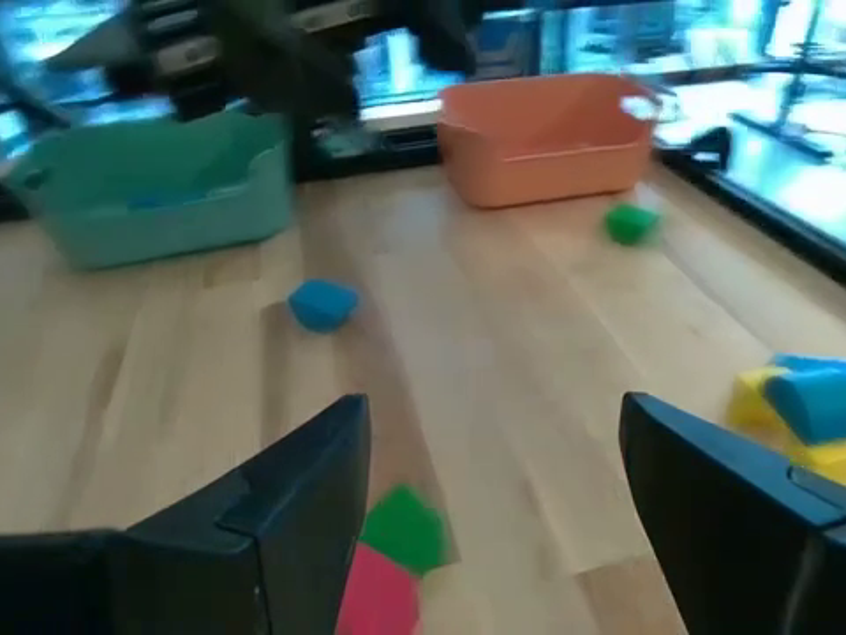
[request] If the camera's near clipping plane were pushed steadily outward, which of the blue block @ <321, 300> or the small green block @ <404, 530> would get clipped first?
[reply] the small green block
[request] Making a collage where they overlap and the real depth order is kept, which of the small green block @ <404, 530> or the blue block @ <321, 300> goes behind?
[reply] the blue block
